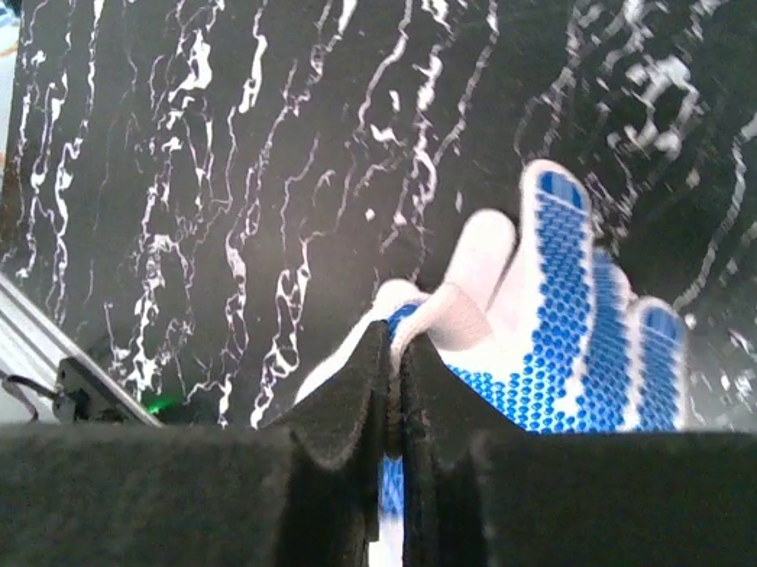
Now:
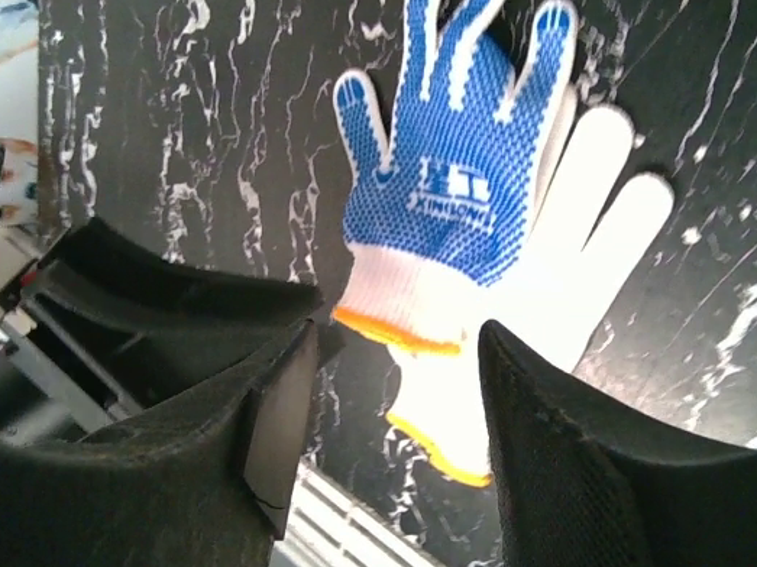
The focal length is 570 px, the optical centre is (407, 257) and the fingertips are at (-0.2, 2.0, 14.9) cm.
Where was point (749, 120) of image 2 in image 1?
[740, 301]
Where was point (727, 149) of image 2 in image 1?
[716, 322]
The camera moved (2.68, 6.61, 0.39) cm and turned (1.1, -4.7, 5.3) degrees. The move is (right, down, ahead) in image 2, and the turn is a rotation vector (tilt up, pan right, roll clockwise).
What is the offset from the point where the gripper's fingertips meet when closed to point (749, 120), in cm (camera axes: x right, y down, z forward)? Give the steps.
In image 1: (740, 301)
Lens distortion: small
Corrected for the turn = (740, 301) rotated by (-1.1, 4.7, -5.3) degrees = (810, 280)
Shift in y = 280 - 120 = 160 px
Pixels from centre = 280 - 257 = 23 px
Depth = (focal length * move down - pixels from centre * move ahead) / shift = (570 * 6.61 - 23 * 0.39) / 160 = (3767.7 - 8.97) / 160 = 3758.73 / 160 = 23.5 cm
Right of the camera: about 14.3 cm
Down from the camera: about -5.7 cm
Offset = (right, down, depth) - fingertips = (14.3, -5.7, 23.5) - (-0.2, 2.0, 14.9) = (14.5, -7.7, 8.6) cm
Between the fingers? no
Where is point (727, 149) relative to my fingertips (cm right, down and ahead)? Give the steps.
In image 1: (716, 322)
Lens distortion: small
Corrected for the turn = (716, 322) rotated by (-1.1, 4.7, -5.3) degrees = (786, 304)
Shift in y = 304 - 149 = 155 px
Pixels from centre = 304 - 257 = 47 px
Depth = (focal length * move down - pixels from centre * move ahead) / shift = (570 * 6.61 - 47 * 0.39) / 155 = (3767.7 - 18.33) / 155 = 3749.37 / 155 = 24.2 cm
Right of the camera: about 13.7 cm
Down from the camera: about -4.7 cm
Offset = (right, down, depth) - fingertips = (13.7, -4.7, 24.2) - (-0.2, 2.0, 14.9) = (13.9, -6.7, 9.3) cm
Between the fingers? no
